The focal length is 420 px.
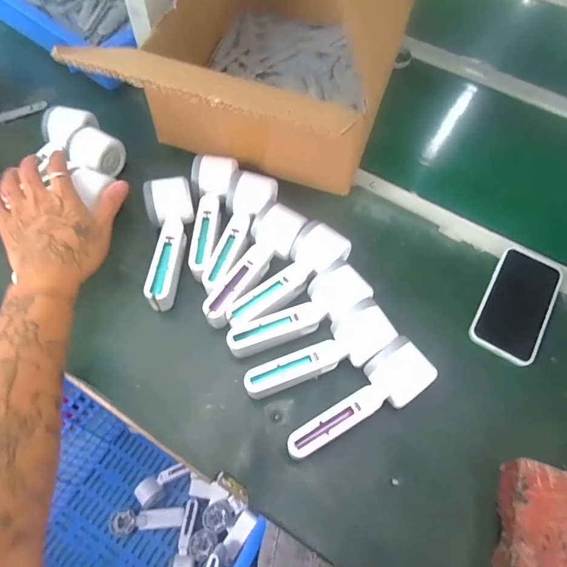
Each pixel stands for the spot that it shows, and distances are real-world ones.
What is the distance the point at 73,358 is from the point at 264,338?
207 mm

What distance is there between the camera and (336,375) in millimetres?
461

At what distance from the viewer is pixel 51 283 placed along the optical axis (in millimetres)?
379

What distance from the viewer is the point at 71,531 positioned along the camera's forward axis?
3.285ft

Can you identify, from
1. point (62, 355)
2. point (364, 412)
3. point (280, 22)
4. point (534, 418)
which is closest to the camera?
point (62, 355)

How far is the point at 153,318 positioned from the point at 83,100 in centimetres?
38.9

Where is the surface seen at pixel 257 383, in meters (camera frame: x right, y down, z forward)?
(-0.026, 0.101, 0.424)

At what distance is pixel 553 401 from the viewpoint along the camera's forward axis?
1.534ft

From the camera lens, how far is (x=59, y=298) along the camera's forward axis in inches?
14.95

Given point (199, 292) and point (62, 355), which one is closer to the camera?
point (62, 355)

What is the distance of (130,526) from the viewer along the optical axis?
1.000m

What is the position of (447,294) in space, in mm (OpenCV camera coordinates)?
(200, 14, 514)

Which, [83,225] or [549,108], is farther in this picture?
[549,108]

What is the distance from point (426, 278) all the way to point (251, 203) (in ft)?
0.772

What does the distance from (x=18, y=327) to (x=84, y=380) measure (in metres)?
0.115

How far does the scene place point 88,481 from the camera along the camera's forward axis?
105.2cm

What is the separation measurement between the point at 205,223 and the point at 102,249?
0.396 feet

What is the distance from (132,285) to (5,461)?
0.255 m

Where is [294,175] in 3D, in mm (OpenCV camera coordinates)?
(15, -143, 560)

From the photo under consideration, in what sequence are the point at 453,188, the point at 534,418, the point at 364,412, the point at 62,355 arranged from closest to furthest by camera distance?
the point at 62,355
the point at 364,412
the point at 534,418
the point at 453,188

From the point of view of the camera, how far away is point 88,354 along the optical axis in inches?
18.17

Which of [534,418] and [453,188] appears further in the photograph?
[453,188]

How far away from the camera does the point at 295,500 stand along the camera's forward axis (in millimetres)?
409
